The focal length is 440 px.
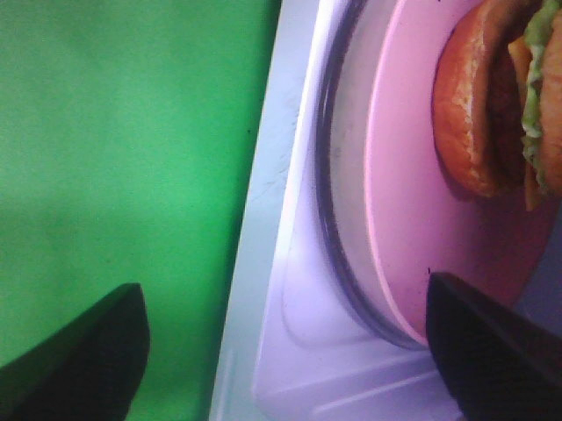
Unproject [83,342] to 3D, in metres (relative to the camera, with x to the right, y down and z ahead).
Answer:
(-0.038, 0.028, 0.085)

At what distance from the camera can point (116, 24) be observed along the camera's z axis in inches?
6.88

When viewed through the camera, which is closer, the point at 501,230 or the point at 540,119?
the point at 540,119

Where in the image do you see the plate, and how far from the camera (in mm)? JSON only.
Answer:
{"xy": [413, 201], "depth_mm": 228}

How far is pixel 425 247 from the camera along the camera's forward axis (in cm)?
23.9

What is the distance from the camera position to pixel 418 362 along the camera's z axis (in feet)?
0.836

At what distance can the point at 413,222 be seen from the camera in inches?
9.07

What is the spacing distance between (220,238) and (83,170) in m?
0.073

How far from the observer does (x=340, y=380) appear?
8.66 inches

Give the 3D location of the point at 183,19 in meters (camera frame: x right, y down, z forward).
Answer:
(-0.042, -0.075, 0.190)

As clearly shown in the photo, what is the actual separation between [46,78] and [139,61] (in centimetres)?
3.6

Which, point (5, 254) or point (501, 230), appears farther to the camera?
point (501, 230)

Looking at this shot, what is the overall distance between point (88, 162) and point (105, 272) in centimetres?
4.8

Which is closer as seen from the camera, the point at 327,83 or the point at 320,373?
the point at 327,83

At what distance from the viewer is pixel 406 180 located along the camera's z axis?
0.728ft

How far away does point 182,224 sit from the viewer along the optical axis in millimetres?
207

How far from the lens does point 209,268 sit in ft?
0.720

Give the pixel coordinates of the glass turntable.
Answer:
(338, 175)

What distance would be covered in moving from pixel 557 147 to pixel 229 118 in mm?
140

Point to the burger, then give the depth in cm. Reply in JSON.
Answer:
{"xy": [492, 104], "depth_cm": 21.4}
